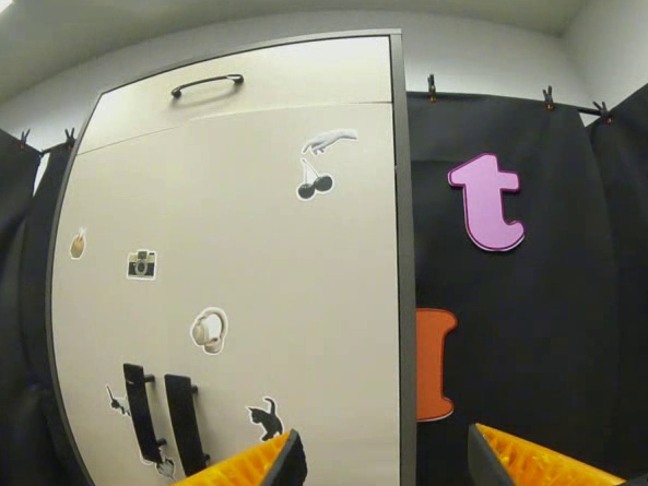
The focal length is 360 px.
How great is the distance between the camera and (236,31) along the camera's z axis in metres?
1.71

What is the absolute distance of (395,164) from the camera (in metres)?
0.43

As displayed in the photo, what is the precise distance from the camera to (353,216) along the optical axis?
41.5 cm

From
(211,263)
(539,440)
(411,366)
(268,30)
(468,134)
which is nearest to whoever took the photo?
(411,366)

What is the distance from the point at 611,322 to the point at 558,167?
58.1 centimetres

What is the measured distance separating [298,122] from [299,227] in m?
0.18

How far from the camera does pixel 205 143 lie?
1.609ft

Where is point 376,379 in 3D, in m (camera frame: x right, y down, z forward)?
(0.054, 0.170, 0.352)

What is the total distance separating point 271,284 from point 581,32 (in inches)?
95.03

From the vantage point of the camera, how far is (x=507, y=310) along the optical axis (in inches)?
31.47

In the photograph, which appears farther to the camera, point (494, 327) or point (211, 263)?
point (494, 327)

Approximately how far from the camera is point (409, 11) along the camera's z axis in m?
1.74

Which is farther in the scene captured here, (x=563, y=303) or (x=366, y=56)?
(x=563, y=303)

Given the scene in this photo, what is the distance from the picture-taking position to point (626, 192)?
2.530 ft

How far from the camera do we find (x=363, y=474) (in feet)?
1.05

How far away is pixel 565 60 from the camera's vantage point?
147.7 centimetres

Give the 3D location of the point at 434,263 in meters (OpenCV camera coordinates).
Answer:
(0.290, 0.061, 0.884)

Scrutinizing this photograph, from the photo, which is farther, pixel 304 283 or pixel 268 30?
pixel 268 30

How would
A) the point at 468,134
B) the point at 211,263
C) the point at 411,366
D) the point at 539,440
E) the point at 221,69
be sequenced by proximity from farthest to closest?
the point at 468,134 → the point at 539,440 → the point at 221,69 → the point at 211,263 → the point at 411,366

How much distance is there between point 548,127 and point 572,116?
0.17 meters

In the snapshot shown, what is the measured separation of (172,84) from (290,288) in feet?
1.64

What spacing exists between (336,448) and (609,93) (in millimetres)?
1960

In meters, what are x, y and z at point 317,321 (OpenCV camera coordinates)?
(-0.009, 0.100, 0.385)
